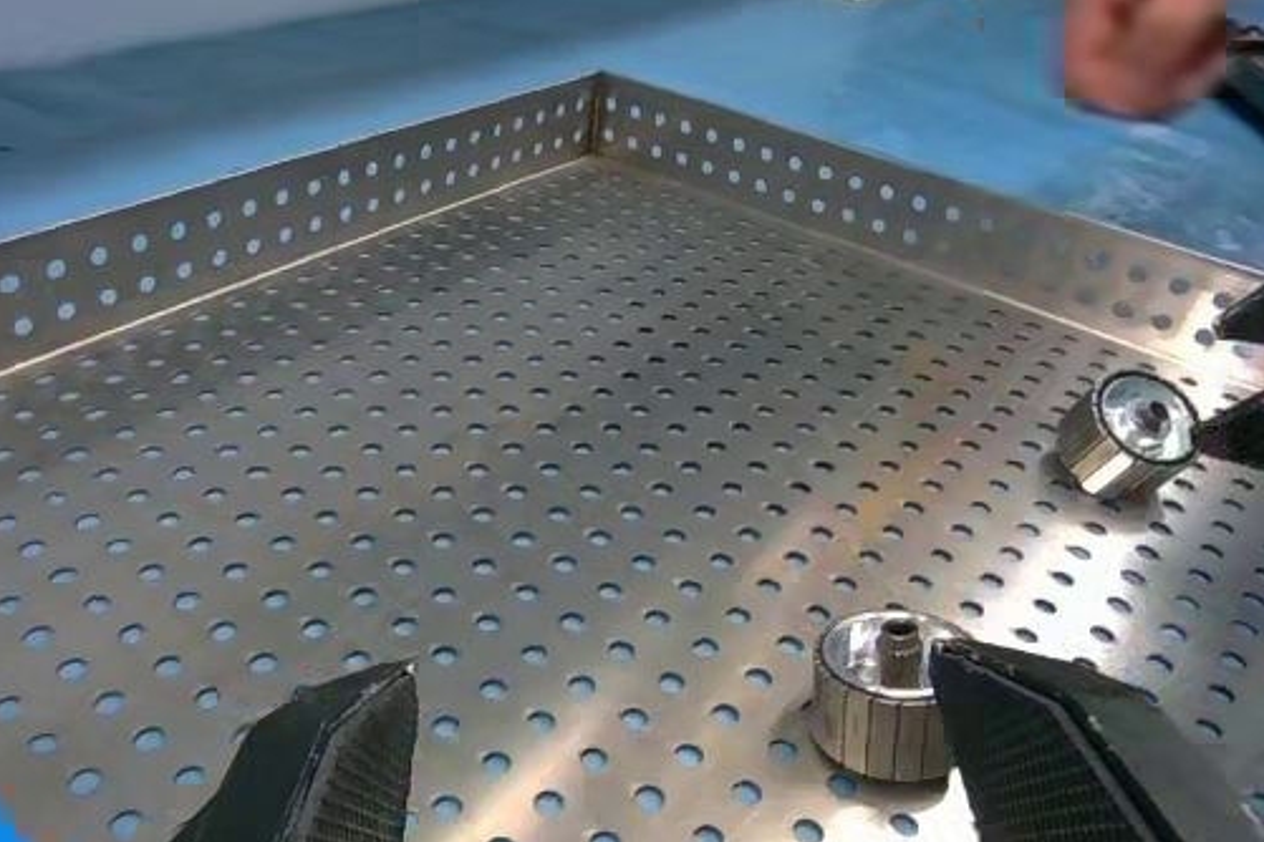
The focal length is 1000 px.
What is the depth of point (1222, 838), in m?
0.066
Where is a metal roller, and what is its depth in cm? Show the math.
Pixel: (874, 717)
Opposite edges: (876, 776), (892, 611)
Size in the image = √((892 - 876)² + (776 - 611)²) = 166 px
Actual size ≈ 3.8 cm
Distance = focal length · actual size / size in the image = 1000 · 3.8 / 166 = 22.9 cm
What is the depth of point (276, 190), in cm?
35.7
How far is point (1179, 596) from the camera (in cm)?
27.9
